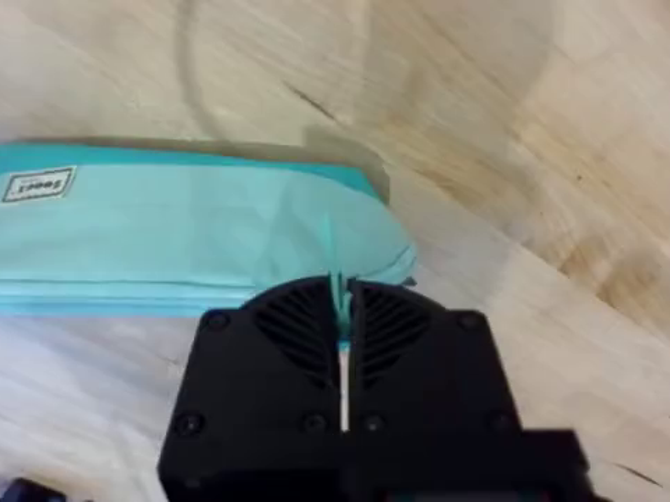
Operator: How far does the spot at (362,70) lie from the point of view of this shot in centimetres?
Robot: Looks like 25.4 cm.
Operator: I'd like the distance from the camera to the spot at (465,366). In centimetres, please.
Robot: About 12.8 cm from the camera.
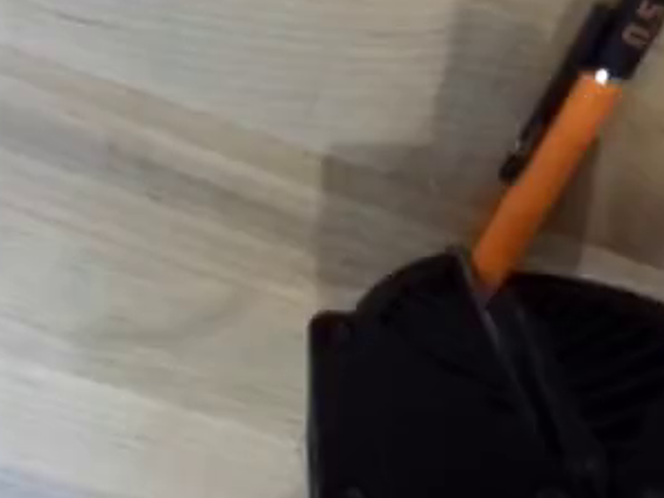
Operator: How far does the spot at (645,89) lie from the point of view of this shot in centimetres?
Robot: Looks like 18.3 cm.
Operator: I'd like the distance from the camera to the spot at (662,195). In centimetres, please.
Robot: About 19.6 cm from the camera.
